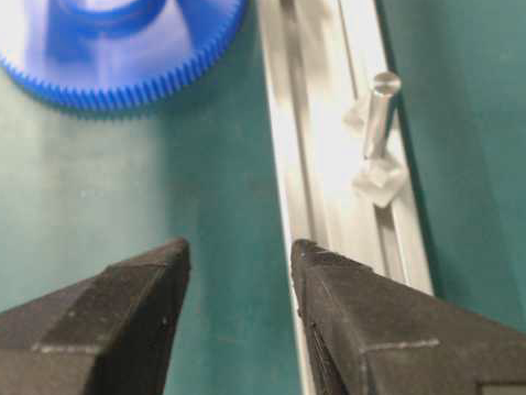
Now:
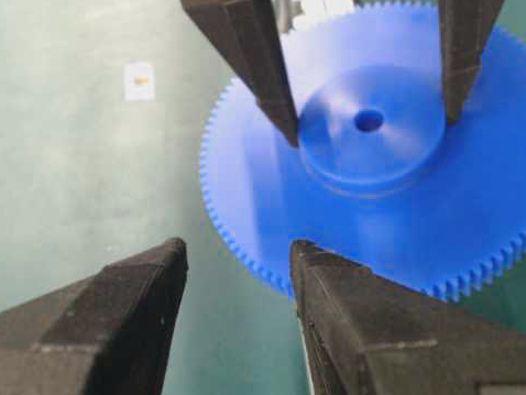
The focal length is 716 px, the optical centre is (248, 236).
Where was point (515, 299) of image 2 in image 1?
[517, 260]
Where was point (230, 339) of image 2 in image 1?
[214, 296]
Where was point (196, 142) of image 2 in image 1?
hidden
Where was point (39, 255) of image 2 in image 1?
[7, 198]
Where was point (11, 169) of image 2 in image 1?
out of view
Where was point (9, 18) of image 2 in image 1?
out of view
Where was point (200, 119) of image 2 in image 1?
hidden
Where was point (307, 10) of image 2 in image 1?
out of view
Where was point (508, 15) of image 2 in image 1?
out of view
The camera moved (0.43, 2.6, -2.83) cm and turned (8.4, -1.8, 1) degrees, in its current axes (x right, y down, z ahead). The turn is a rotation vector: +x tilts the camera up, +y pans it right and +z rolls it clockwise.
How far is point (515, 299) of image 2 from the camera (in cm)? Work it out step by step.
Same point in image 1: (517, 260)
Lens distortion: small
Corrected for the turn = (517, 260) rotated by (-8.4, 1.8, -1) degrees = (549, 362)
Disparity in y = 362 − 299 = 63 px
Pixels from centre = 362 − 236 = 126 px
Depth = (focal length × move down − pixels from centre × move ahead) / disparity = (716 × 2.6 − 126 × (-2.83)) / 63 = (1861.6 − (-356.58)) / 63 = 2218.18 / 63 = 35.2 cm
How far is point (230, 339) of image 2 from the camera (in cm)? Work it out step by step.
Same point in image 1: (214, 296)
Lens distortion: small
Corrected for the turn = (214, 296) rotated by (-8.4, 1.8, -1) degrees = (238, 404)
Disparity in y = 404 − 339 = 65 px
Pixels from centre = 404 − 236 = 168 px
Depth = (focal length × move down − pixels from centre × move ahead) / disparity = (716 × 2.6 − 168 × (-2.83)) / 65 = (1861.6 − (-475.44)) / 65 = 2337.04 / 65 = 36.0 cm
